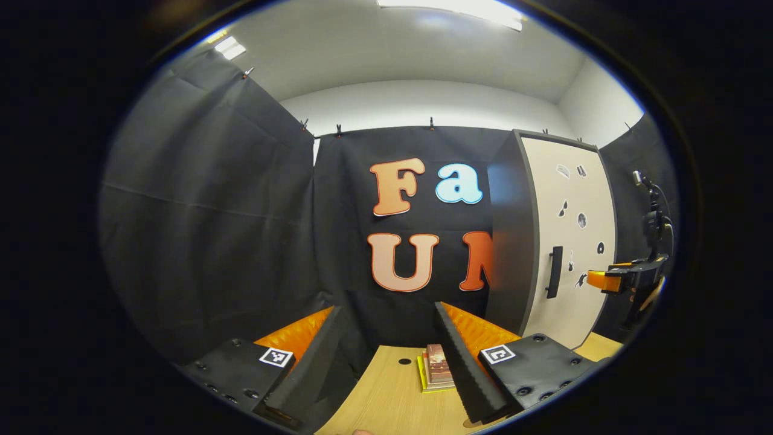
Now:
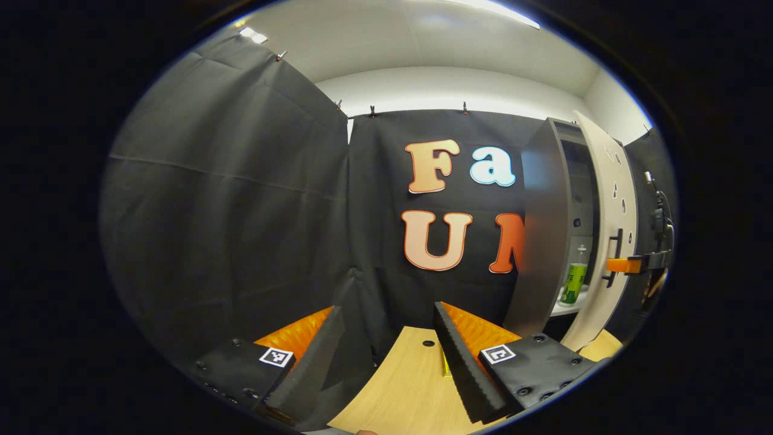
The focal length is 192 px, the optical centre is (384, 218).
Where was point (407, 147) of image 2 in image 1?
[372, 168]
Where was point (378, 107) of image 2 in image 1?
[344, 126]
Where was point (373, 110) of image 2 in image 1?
[339, 129]
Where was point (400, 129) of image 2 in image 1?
[365, 149]
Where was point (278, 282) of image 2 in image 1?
[246, 308]
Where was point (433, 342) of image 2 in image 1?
[410, 360]
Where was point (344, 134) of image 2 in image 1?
[310, 155]
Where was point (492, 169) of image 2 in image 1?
[458, 187]
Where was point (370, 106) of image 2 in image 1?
[336, 124]
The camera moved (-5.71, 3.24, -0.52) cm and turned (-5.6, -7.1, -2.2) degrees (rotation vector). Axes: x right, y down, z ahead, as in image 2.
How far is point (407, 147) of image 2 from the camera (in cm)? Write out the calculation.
Match in image 1: (372, 168)
Lens distortion: too large to triangulate
Depth by eye ≈ 103.0 cm
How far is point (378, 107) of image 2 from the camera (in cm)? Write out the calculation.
Match in image 1: (344, 126)
Lens distortion: too large to triangulate
Depth by eye ≈ 116.5 cm
